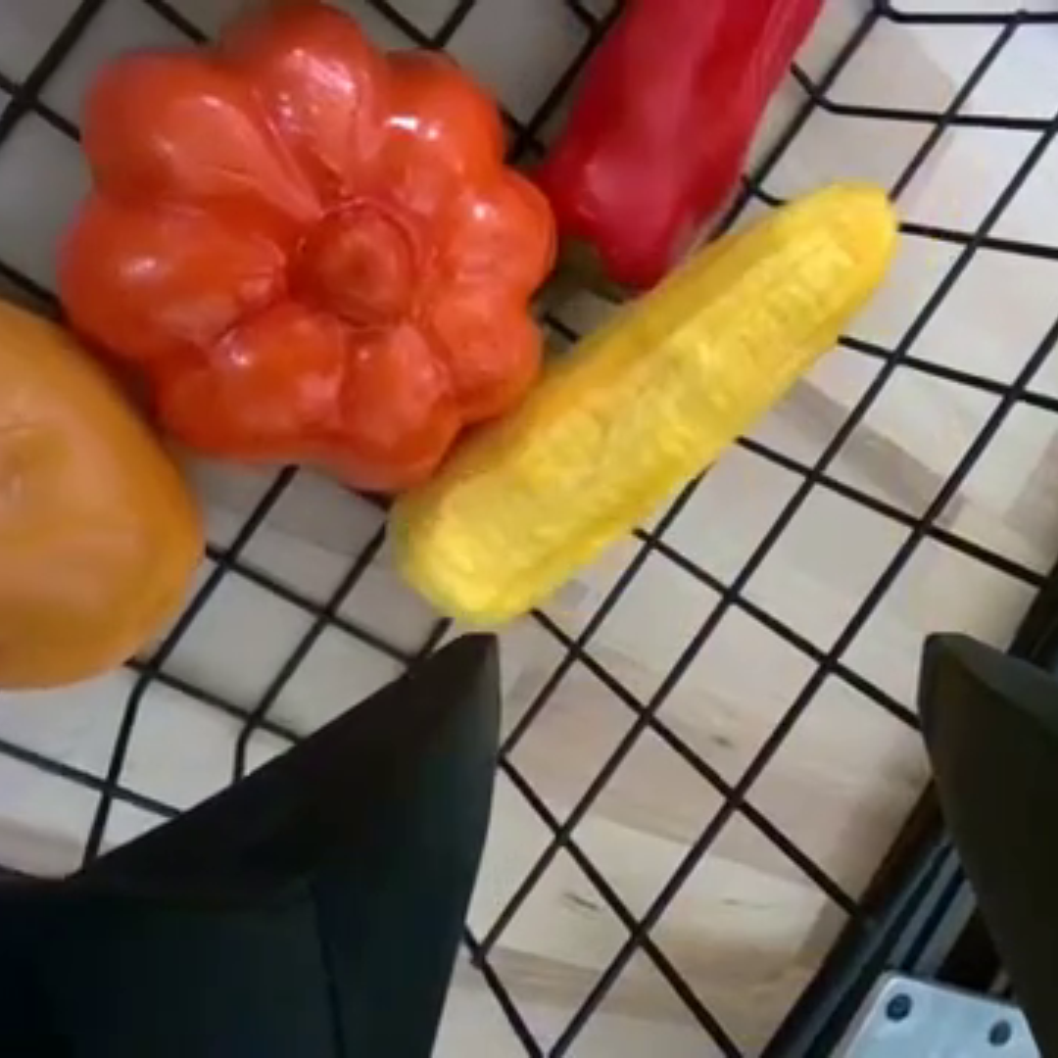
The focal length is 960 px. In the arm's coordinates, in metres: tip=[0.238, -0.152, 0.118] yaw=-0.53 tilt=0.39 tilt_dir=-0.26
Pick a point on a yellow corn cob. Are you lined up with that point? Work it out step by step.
Yellow corn cob: at (650, 398)
Spot straight below the gripper: (540, 514)
Error right in the picture ≈ 0.020 m
Error up in the picture ≈ 0.022 m
Picture right, in the arm's axes = (cos(yaw), sin(yaw)) = (cos(-0.53), sin(-0.53)) = (0.863, -0.506)
Picture up, in the arm's axes = (-sin(yaw), cos(yaw)) = (0.506, 0.863)
Move = error right * picture right + error up * picture up = 0.020 * (0.863, -0.506) + 0.022 * (0.506, 0.863) = (0.028, 0.009) m
Target = tip + move = (0.238, -0.152) + (0.028, 0.009) = (0.266, -0.143) m
Distance to move = sqrt(0.028^2 + 0.009^2) = 0.029 m
Lined up (within 0.02 m)? 0.029 >= 0.02, so no
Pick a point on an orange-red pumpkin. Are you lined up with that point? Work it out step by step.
Orange-red pumpkin: at (312, 248)
Spot straight below the gripper: (540, 514)
Error right in the picture ≈ -0.039 m
Error up in the picture ≈ 0.049 m
Picture right, in the arm's axes = (cos(yaw), sin(yaw)) = (cos(-0.53), sin(-0.53)) = (0.863, -0.506)
Picture up, in the arm's axes = (-sin(yaw), cos(yaw)) = (0.506, 0.863)
Move = error right * picture right + error up * picture up = -0.039 * (0.863, -0.506) + 0.049 * (0.506, 0.863) = (-0.009, 0.062) m
Target = tip + move = (0.238, -0.152) + (-0.009, 0.062) = (0.229, -0.090) m
Distance to move = sqrt((-0.009)^2 + 0.062^2) = 0.063 m
Lined up (within 0.02 m)? 0.063 >= 0.02, so no
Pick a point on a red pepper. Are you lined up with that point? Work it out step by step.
Red pepper: at (665, 121)
Spot straight below the gripper: (540, 514)
Error right in the picture ≈ 0.030 m
Error up in the picture ≈ 0.074 m
Picture right, in the arm's axes = (cos(yaw), sin(yaw)) = (cos(-0.53), sin(-0.53)) = (0.863, -0.506)
Picture up, in the arm's axes = (-sin(yaw), cos(yaw)) = (0.506, 0.863)
Move = error right * picture right + error up * picture up = 0.030 * (0.863, -0.506) + 0.074 * (0.506, 0.863) = (0.063, 0.049) m
Target = tip + move = (0.238, -0.152) + (0.063, 0.049) = (0.301, -0.103) m
Distance to move = sqrt(0.063^2 + 0.049^2) = 0.080 m
Lined up (within 0.02 m)? 0.080 >= 0.02, so no
